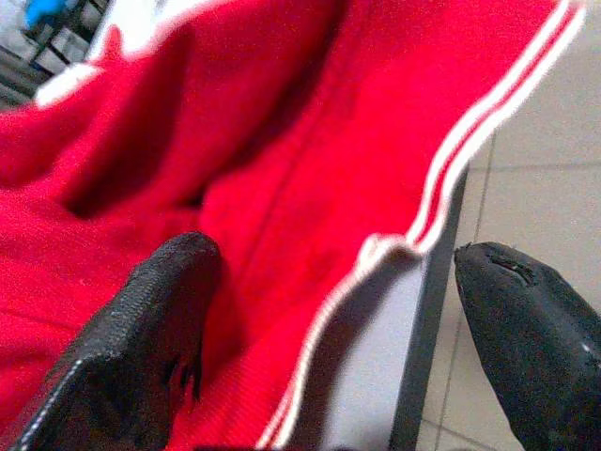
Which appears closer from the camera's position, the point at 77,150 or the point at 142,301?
the point at 142,301

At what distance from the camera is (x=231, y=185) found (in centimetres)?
11.6

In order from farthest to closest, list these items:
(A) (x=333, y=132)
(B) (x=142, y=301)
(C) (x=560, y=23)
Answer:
(A) (x=333, y=132)
(C) (x=560, y=23)
(B) (x=142, y=301)

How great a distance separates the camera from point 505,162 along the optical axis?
2.683ft

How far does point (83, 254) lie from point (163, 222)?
0.93 inches

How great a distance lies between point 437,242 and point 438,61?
0.164 feet

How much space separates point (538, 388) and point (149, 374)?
0.067 m

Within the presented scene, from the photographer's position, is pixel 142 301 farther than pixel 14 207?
No

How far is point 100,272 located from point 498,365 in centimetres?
10.0

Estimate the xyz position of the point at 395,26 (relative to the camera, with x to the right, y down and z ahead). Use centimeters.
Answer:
(2.7, -5.8, 11.1)

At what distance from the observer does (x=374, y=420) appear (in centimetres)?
9.7

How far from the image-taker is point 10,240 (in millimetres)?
94

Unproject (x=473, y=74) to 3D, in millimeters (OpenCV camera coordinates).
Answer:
(44, -39, 98)

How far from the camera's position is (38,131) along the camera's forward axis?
0.113 metres

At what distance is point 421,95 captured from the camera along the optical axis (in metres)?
0.104

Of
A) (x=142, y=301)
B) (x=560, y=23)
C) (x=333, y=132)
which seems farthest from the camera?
(x=333, y=132)

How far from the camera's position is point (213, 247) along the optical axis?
93 millimetres

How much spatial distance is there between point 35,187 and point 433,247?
0.366 feet

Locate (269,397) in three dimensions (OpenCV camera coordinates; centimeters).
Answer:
(-0.7, 3.9, 8.7)

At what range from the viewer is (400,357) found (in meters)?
0.098

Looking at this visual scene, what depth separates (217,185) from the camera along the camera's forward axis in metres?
0.117

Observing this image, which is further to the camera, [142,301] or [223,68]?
[223,68]

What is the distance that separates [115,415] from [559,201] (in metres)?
0.877
